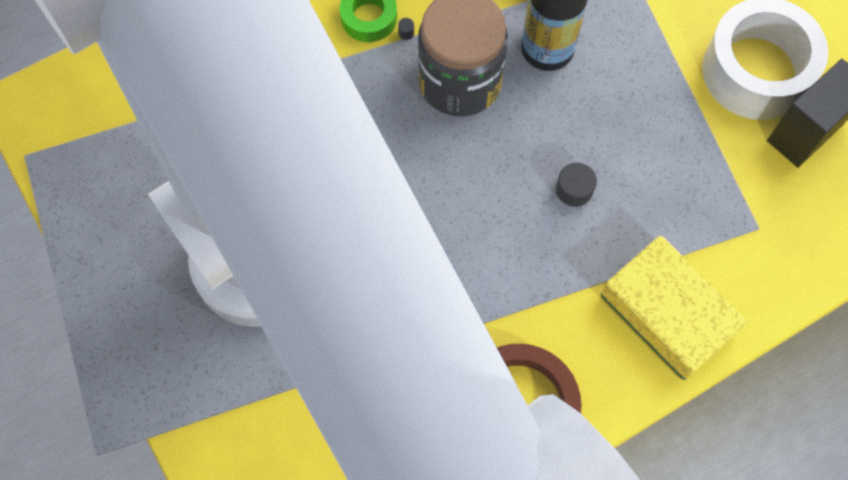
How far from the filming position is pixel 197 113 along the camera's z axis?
12.90 inches

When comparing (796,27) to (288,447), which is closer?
(288,447)

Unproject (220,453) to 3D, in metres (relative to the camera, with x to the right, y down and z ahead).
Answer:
(-0.175, 0.184, 0.902)

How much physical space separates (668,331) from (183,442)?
42.9cm

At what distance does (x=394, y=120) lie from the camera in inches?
39.73

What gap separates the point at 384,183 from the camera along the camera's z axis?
0.341 metres

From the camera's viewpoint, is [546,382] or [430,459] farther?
[546,382]

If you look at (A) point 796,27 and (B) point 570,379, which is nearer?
(B) point 570,379

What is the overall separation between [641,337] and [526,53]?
29.9 cm

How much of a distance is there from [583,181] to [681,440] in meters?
0.915

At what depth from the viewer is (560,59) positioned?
1009 millimetres

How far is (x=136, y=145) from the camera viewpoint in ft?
3.281

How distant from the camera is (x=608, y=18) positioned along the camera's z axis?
1048 millimetres

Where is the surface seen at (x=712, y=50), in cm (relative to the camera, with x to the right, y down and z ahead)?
(27.5, -18.0, 99.5)

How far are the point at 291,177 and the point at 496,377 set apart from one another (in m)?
0.096

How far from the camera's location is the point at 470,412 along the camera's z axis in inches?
13.32

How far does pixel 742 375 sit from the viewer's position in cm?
177.8
